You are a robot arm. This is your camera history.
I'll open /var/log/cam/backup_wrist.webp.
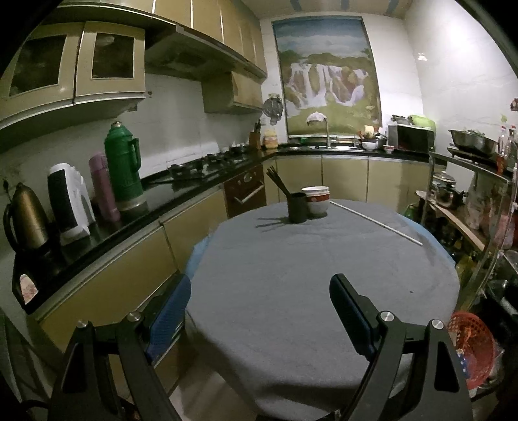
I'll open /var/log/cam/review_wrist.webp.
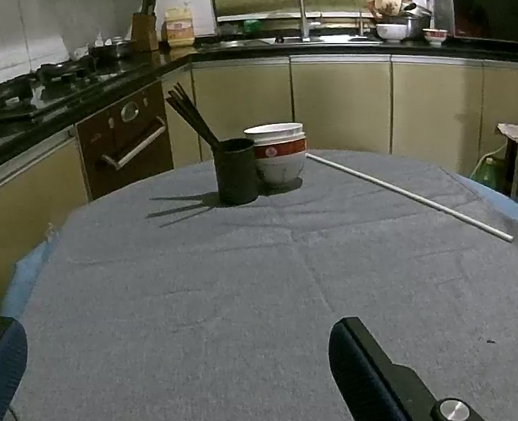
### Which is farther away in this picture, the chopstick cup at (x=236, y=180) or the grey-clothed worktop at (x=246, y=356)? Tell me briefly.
The chopstick cup, by depth.

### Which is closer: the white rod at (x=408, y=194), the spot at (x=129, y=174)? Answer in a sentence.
It's the white rod at (x=408, y=194).

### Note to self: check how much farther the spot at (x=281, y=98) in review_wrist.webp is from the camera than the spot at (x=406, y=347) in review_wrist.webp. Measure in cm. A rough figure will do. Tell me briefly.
135 centimetres more distance.

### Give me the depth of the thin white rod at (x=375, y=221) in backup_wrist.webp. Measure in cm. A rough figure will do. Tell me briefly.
About 70 centimetres from the camera.

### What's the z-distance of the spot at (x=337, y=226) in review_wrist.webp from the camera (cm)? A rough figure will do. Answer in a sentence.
I'd estimate 70 centimetres.

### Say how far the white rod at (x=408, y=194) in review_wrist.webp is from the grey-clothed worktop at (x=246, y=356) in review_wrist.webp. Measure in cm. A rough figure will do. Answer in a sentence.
The distance is about 48 centimetres.

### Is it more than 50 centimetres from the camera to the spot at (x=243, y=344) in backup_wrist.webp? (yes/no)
no

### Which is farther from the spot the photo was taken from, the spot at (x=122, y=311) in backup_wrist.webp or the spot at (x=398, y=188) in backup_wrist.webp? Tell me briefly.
The spot at (x=398, y=188) in backup_wrist.webp.

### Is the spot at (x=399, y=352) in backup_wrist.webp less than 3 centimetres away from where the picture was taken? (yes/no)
no

